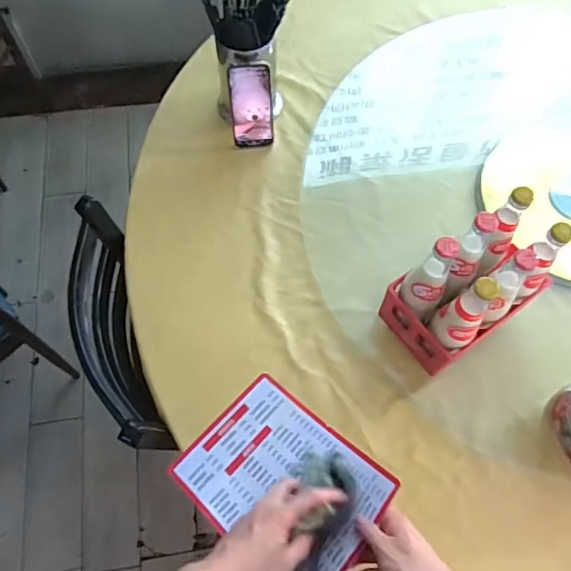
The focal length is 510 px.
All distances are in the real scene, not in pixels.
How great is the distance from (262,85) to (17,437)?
1.24 m

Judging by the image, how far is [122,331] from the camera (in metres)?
0.92

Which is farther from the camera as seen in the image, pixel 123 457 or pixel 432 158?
pixel 432 158

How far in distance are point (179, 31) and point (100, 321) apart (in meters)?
1.51

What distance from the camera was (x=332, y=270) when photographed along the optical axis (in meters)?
0.84

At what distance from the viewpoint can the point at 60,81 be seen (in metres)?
1.78

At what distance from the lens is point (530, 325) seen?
2.699 feet

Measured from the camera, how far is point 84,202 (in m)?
0.80

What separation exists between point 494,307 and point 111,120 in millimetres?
1708

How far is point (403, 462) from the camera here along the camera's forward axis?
0.74 m

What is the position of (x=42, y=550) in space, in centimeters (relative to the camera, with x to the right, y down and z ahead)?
(-63.1, 68.8, 132.6)

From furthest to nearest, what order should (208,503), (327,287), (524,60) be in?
(524,60) > (327,287) > (208,503)

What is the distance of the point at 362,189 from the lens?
3.037 ft

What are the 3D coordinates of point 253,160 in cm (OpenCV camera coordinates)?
(-6.0, -23.2, 95.1)

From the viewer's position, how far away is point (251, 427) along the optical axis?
74.7 cm

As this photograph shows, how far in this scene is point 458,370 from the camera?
0.79 metres

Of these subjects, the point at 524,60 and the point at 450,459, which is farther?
the point at 524,60

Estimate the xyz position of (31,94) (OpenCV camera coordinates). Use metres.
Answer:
(-0.854, -0.641, 1.716)

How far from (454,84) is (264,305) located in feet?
5.61

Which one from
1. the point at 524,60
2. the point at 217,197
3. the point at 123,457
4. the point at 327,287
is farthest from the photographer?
the point at 524,60

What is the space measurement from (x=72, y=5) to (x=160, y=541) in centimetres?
178.9

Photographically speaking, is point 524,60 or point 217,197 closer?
point 217,197

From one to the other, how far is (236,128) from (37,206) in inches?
45.61
